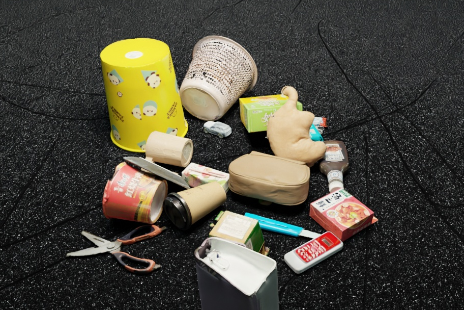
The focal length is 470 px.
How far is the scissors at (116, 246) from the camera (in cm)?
104.2
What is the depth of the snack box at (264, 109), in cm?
137.5
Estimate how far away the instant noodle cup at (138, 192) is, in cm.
109.7
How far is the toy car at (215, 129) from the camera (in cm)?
140.0
